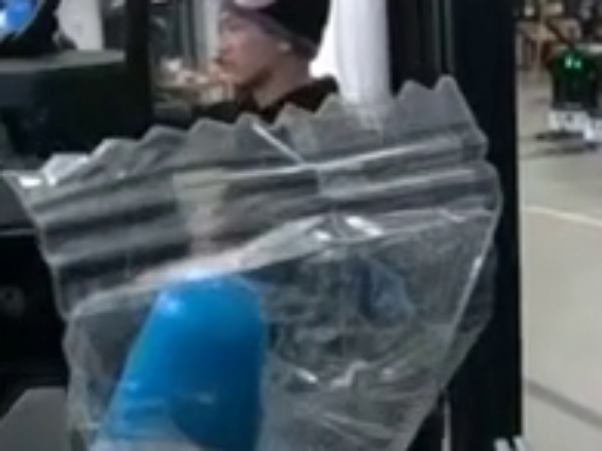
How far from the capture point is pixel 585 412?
10.431ft

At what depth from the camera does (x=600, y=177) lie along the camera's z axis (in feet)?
18.910

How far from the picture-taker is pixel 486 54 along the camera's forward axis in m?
0.624

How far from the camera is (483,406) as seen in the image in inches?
26.21

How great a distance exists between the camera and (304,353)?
8.9 cm

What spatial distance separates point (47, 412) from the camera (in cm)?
9.8
